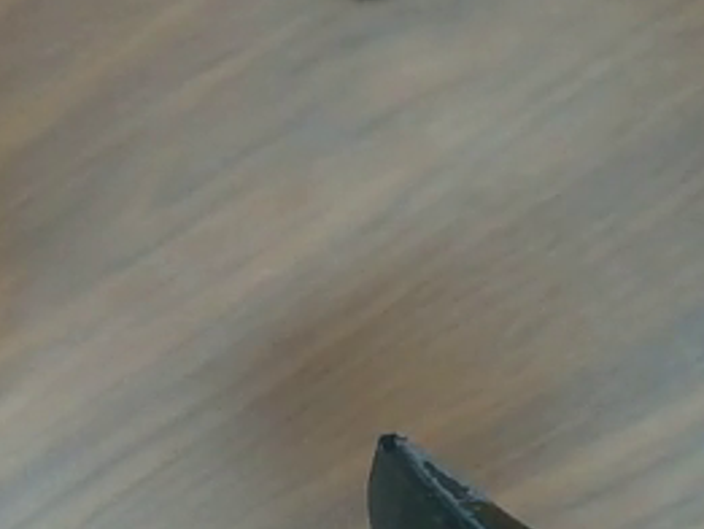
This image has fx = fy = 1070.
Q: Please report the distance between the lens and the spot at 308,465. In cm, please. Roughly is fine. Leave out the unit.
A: 28
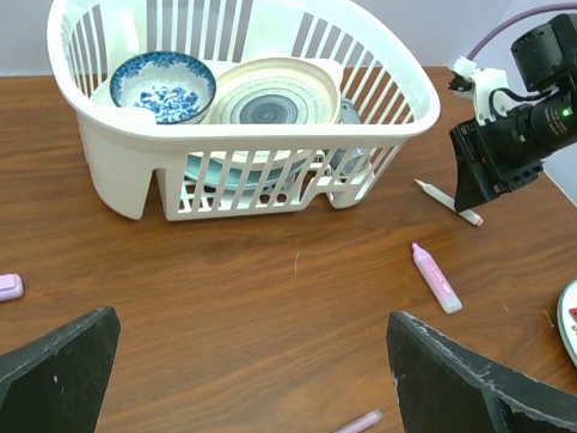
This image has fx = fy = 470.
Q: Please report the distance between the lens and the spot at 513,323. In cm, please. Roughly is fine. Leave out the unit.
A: 57
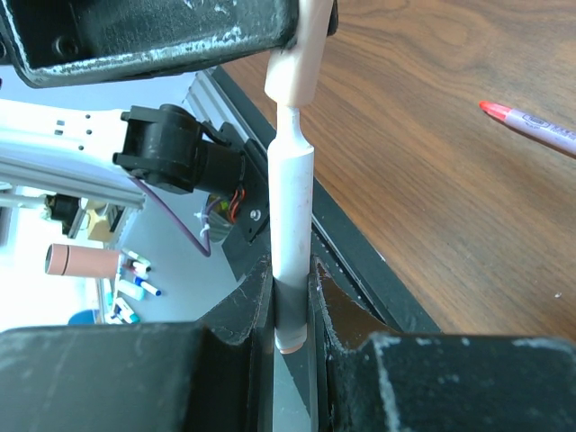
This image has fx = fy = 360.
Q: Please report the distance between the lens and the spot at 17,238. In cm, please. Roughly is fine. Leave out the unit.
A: 253
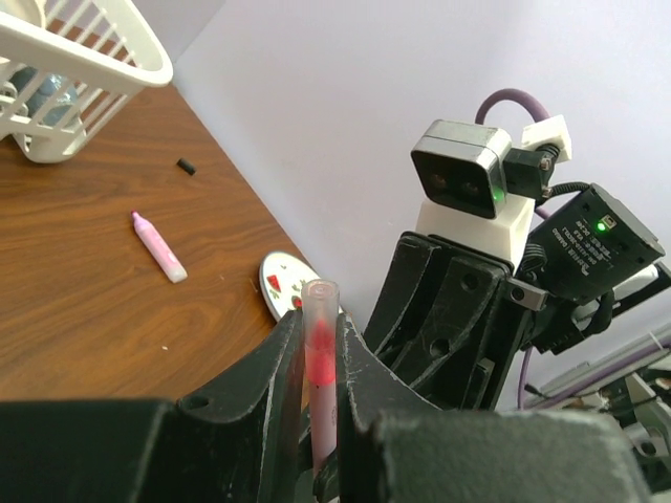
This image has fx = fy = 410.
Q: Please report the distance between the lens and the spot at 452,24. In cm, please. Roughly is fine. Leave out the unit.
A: 73
